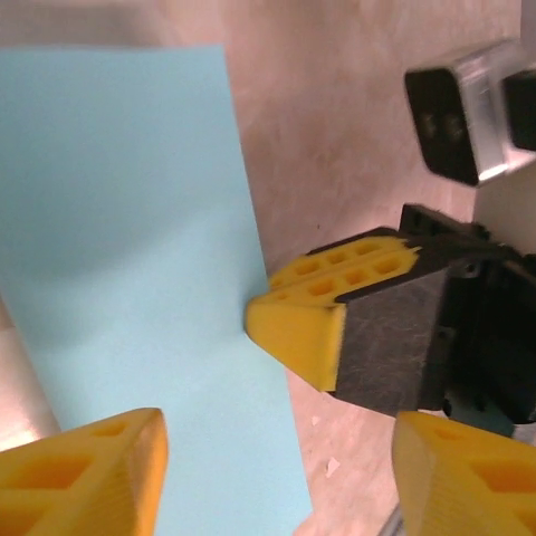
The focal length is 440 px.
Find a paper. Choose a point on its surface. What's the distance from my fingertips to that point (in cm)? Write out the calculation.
Where the fingertips would meet: pixel (280, 432), depth ≈ 9.4 cm
Paper: pixel (94, 164), depth ≈ 11.5 cm
Ahead = object depth − fingertip depth = 11.5 − 9.4 = 2.1 cm
Right of the fingertips ≈ -4.9 cm
Down from the fingertips ≈ -6.2 cm
Straight-line distance = √(ahead² + right² + down²) = √(2.1² + (-4.9)² + (-6.2)²) = 8.2 cm
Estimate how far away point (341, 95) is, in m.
0.239
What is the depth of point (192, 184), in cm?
13.6
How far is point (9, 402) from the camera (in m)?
0.126
